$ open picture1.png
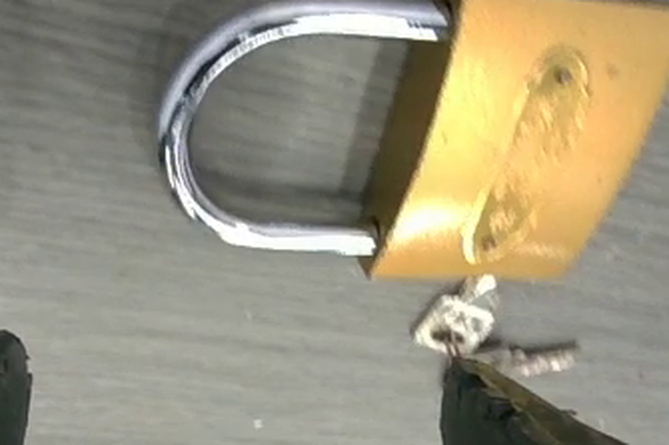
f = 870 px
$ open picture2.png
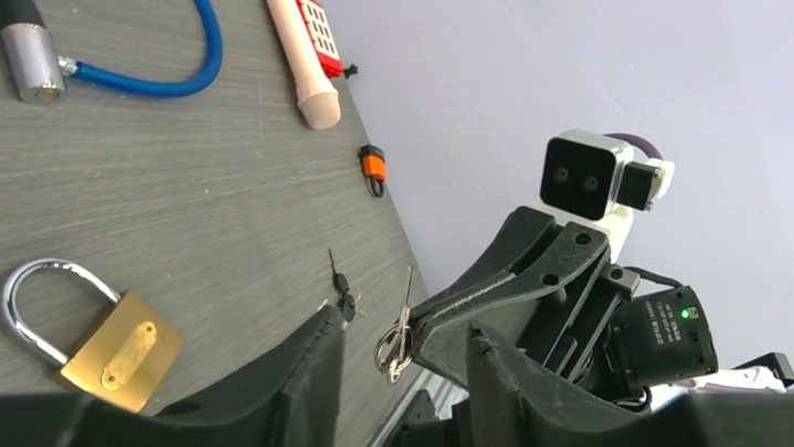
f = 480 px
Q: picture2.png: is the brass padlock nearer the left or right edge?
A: left
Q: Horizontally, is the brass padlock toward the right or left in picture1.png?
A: right
